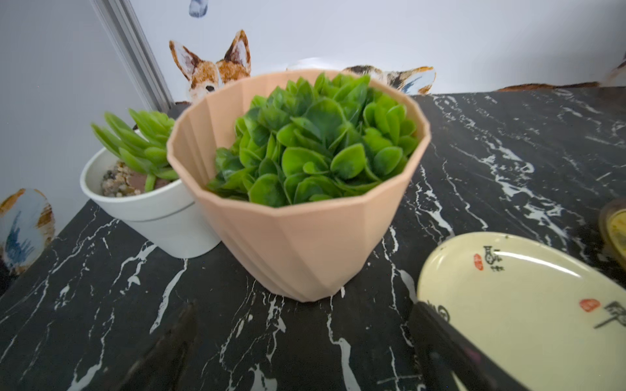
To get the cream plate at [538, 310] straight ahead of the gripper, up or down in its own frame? Down.
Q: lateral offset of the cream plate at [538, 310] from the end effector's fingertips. 15.8 centimetres right.
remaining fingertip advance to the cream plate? Approximately 3.6 centimetres.
